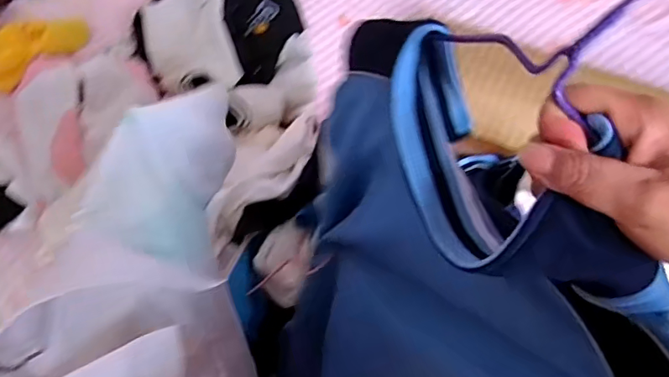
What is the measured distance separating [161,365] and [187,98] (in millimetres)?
267

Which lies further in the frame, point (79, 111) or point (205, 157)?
point (79, 111)

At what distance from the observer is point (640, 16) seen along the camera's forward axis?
1.264 meters

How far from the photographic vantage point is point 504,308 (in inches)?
13.66

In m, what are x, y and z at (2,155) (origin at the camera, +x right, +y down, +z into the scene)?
(-0.650, -0.063, 1.004)

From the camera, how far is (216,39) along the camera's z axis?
108.6 centimetres

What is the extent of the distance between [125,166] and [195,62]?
0.685 m

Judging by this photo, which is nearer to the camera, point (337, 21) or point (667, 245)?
point (667, 245)

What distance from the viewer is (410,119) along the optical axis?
1.071 ft

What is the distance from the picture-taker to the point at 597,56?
1.259 meters

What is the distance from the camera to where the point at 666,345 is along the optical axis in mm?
263

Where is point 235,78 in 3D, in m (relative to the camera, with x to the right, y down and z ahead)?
(-0.196, -0.217, 1.017)

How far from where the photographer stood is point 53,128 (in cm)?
93.0

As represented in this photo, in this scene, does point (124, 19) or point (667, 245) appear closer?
point (667, 245)

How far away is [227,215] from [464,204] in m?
0.508

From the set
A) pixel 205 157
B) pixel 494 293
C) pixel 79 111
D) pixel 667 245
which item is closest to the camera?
pixel 667 245

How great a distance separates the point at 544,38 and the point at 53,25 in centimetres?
114.9

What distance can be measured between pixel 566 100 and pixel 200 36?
97.0cm

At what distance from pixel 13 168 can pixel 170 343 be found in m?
0.836

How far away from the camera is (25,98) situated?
98.5 centimetres

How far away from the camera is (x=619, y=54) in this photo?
120.7 cm

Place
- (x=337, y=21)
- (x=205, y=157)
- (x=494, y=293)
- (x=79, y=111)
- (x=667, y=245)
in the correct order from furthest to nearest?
1. (x=337, y=21)
2. (x=79, y=111)
3. (x=205, y=157)
4. (x=494, y=293)
5. (x=667, y=245)

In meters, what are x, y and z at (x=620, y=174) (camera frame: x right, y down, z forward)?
(0.132, -0.006, 0.235)
